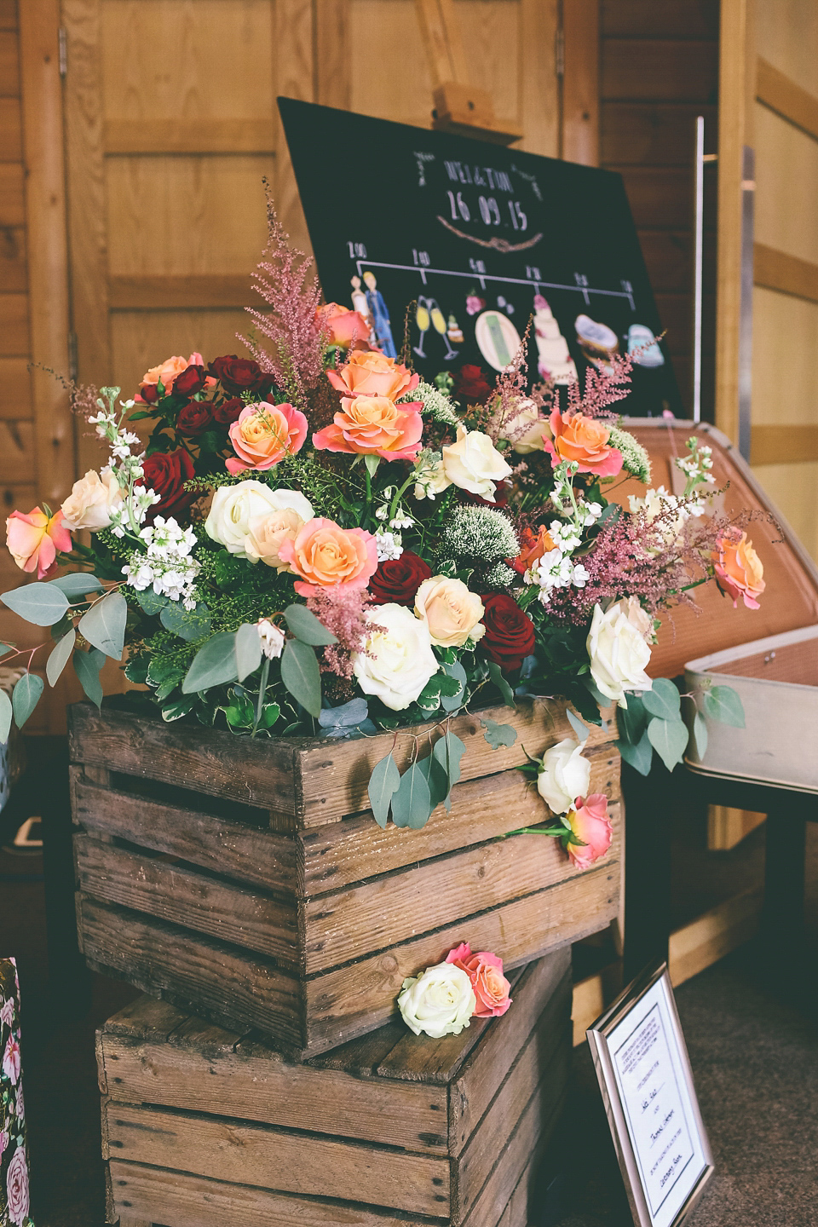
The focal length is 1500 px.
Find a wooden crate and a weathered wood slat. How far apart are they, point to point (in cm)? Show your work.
Wooden crate: pixel (315, 867), depth ≈ 131.4 cm
Weathered wood slat: pixel (279, 1160), depth ≈ 141.0 cm
Difference across the image ≈ 29.4 cm
Depth difference = 141.0 − 131.4 = 9.6 cm
Straight-line distance = √(difference across the image² + depth difference²) = √(29.4² + 9.6²) = 30.9 cm
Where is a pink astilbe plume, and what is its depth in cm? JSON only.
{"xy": [288, 315], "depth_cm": 139.8}
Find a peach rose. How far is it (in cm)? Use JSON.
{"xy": [373, 429], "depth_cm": 131.8}
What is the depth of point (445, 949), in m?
1.439
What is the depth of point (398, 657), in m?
1.301
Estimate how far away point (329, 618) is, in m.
1.274
